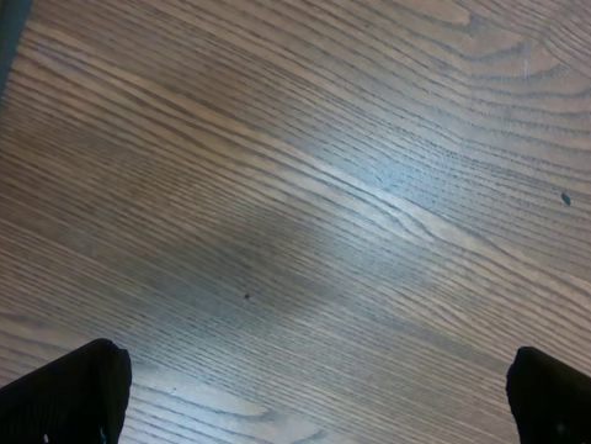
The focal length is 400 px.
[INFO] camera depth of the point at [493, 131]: 25.0 centimetres
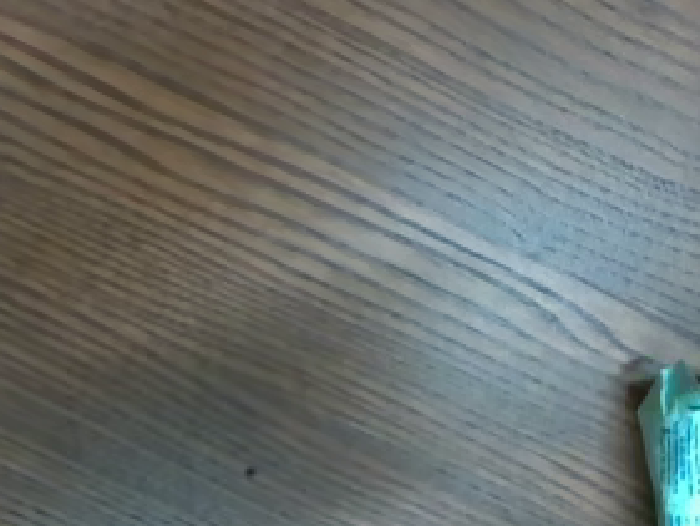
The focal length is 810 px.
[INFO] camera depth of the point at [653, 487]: 25.5 centimetres
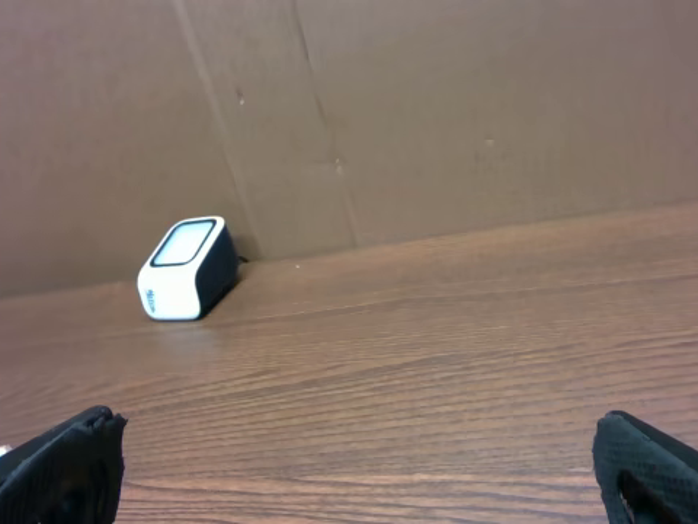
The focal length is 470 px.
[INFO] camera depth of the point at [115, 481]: 9.6 centimetres
